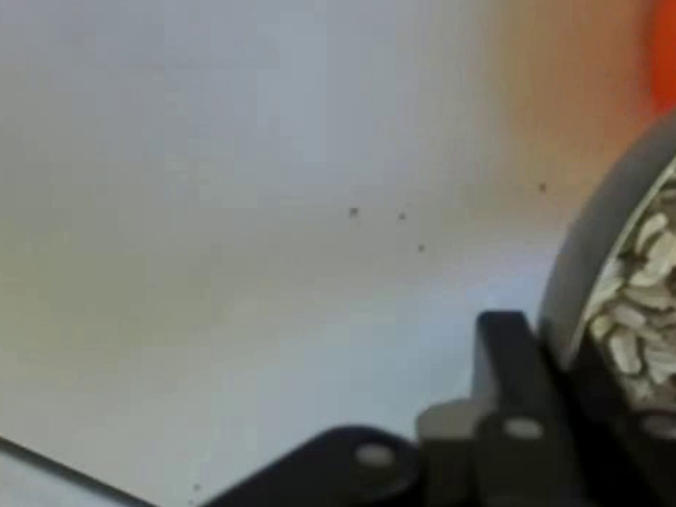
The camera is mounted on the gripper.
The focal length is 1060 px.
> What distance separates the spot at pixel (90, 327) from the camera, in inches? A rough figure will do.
10 inches.
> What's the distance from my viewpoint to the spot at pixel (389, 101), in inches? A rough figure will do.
11 inches.
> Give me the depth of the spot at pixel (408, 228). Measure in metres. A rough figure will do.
0.28 metres.
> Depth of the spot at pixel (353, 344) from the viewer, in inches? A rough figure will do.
11 inches.
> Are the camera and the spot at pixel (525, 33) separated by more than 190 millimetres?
Yes.
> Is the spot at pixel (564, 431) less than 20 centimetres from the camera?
Yes.
